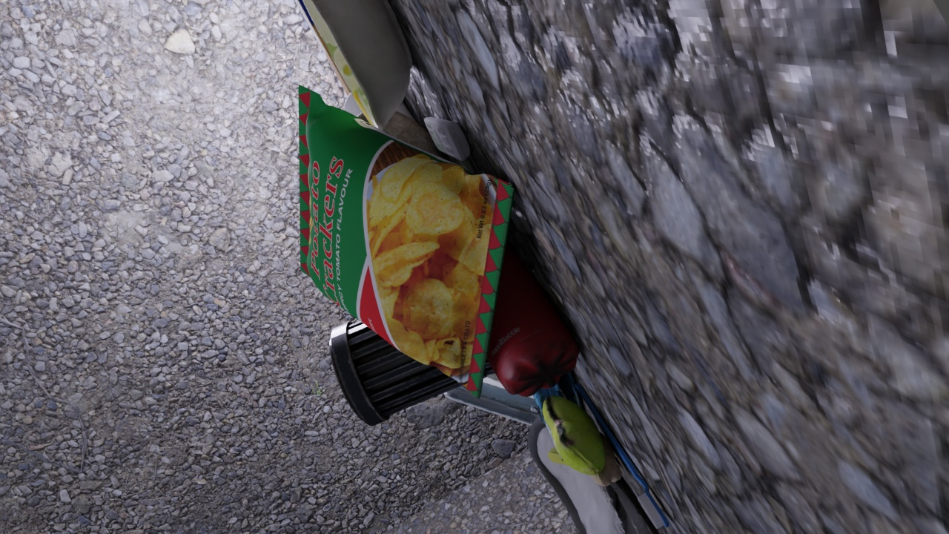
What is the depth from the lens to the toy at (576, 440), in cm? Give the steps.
Edges: (547, 396), (607, 486)
True size across the view ≈ 11.1 cm
Size in pixels = √((607 − 547)² + (486 − 396)²) = 108 px
Focal length ≈ 680 px
Depth = focal length × true size ÷ size in pixels = 680 × 11.1 ÷ 108 = 69.9 cm
